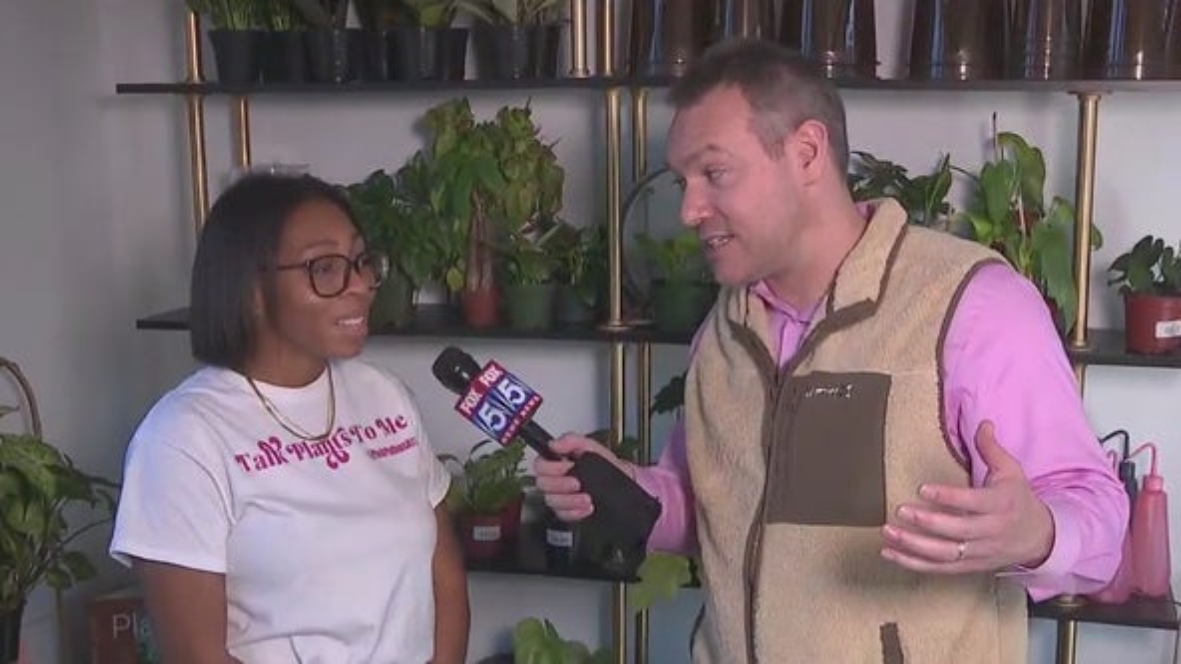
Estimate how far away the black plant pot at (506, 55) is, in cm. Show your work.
Edges: (475, 52), (532, 52)
Physical span ~ 10.1 cm
Span in pixels = 532 - 475 = 57 px
Focal length ~ 1420 px
Distance = focal length * physical span / span in pixels = 1420 * 10.1 / 57 = 251.6 cm
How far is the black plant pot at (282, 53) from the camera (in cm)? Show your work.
Edges: (286, 30), (286, 83)
Physical span ~ 9.8 cm
Span in pixels = 83 - 30 = 53 px
Distance = focal length * physical span / span in pixels = 1420 * 9.8 / 53 = 262.6 cm
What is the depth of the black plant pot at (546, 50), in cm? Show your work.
Edges: (544, 23), (544, 79)
Physical span ~ 9.9 cm
Span in pixels = 79 - 23 = 56 px
Distance = focal length * physical span / span in pixels = 1420 * 9.9 / 56 = 251.0 cm
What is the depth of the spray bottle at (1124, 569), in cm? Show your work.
Edges: (1127, 459), (1100, 601)
Physical span ~ 23.4 cm
Span in pixels = sqrt((1127 - 1100)**2 + (601 - 459)**2) = 145 px
Distance = focal length * physical span / span in pixels = 1420 * 23.4 / 145 = 229.2 cm
